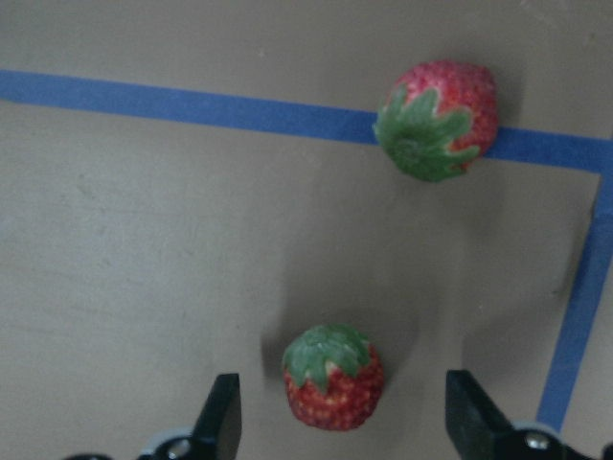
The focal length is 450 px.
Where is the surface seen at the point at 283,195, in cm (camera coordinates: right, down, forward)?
(-0.8, -1.2, 14.6)

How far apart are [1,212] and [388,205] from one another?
133 millimetres

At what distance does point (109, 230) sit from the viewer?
15.2 cm

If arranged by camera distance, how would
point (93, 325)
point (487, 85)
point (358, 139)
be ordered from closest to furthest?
point (487, 85), point (358, 139), point (93, 325)

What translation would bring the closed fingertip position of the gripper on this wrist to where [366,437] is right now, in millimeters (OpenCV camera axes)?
(9, 19, 4)

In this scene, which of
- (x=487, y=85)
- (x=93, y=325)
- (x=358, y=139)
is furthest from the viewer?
(x=93, y=325)

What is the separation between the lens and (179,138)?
0.144 metres

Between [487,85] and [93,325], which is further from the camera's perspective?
[93,325]

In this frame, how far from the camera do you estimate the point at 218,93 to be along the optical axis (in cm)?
14.0

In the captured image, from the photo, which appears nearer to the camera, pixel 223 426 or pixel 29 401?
pixel 223 426

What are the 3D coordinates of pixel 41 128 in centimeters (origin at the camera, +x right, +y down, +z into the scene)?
(-8.8, -3.4, 14.6)

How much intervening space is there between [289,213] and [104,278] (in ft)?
0.229

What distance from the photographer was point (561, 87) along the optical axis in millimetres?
133

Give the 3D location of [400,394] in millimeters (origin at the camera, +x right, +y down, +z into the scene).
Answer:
(33, 59, 160)

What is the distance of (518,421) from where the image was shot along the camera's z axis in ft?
0.522

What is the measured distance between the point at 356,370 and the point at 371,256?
3.8 centimetres

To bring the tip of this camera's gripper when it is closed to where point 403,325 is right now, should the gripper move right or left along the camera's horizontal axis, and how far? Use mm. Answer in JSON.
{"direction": "right", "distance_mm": 21}

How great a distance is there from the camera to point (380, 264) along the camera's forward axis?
14.9 cm

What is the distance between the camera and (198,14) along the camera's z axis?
0.442 feet

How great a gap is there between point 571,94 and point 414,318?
0.085m

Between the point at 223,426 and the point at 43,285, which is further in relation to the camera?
the point at 43,285

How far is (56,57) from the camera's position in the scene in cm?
14.0

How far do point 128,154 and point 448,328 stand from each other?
122 millimetres

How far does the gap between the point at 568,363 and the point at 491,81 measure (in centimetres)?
10.0

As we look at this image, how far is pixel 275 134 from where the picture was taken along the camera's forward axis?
142 millimetres

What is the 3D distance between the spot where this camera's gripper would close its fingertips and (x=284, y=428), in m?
0.027

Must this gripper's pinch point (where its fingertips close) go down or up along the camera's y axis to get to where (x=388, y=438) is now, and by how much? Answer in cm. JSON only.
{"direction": "down", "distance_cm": 1.9}
